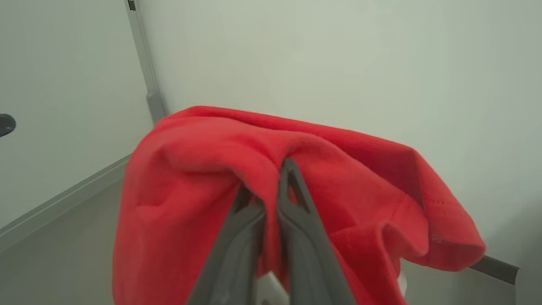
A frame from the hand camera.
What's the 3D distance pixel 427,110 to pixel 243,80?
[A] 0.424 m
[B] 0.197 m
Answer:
A
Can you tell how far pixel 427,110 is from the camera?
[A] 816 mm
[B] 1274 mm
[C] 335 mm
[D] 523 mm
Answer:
D
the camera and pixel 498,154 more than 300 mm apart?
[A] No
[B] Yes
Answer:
B
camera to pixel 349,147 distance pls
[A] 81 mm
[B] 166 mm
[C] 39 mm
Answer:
B
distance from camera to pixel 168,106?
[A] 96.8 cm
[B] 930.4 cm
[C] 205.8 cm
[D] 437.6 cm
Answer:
A
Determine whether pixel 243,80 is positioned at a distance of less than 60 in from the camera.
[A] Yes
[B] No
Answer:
A
